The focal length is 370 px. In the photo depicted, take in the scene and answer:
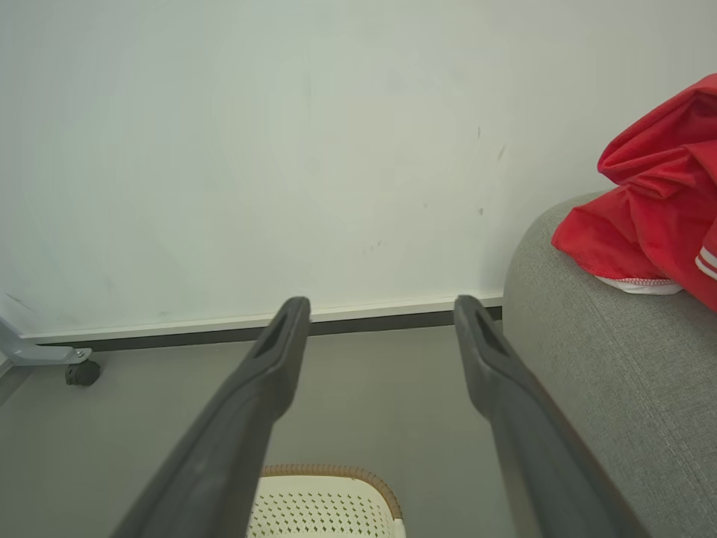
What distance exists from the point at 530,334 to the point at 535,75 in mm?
347

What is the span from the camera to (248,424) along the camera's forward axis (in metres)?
0.071

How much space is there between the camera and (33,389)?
0.858m

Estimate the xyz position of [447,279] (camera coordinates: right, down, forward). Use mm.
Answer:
(170, 21, 679)

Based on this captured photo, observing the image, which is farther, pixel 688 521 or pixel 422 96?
pixel 422 96

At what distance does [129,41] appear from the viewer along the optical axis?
527mm

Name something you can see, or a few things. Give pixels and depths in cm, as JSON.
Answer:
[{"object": "seat", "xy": [663, 418], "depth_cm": 20.6}]

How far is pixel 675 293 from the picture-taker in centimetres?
25.5

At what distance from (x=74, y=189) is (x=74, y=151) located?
0.249 feet

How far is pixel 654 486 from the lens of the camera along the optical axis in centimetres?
19.4

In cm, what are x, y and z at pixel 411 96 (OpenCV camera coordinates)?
(7.4, -24.0, 51.5)

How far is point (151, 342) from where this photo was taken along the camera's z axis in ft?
2.899

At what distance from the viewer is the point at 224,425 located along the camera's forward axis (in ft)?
0.226

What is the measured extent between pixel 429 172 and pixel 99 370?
842 mm

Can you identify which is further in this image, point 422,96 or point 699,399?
point 422,96

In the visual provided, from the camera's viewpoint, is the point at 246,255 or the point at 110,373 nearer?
the point at 246,255

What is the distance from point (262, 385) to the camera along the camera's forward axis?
0.080 m

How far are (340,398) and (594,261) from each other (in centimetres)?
49.8
